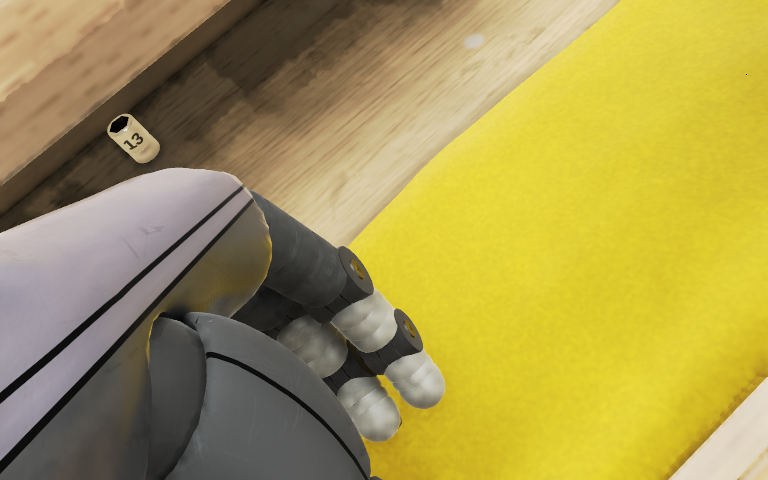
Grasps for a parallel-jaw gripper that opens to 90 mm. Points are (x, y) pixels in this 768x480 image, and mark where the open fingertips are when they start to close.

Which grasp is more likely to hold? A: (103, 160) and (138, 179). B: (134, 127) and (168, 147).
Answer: B

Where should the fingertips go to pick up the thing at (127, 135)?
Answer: [[118, 168], [166, 125]]

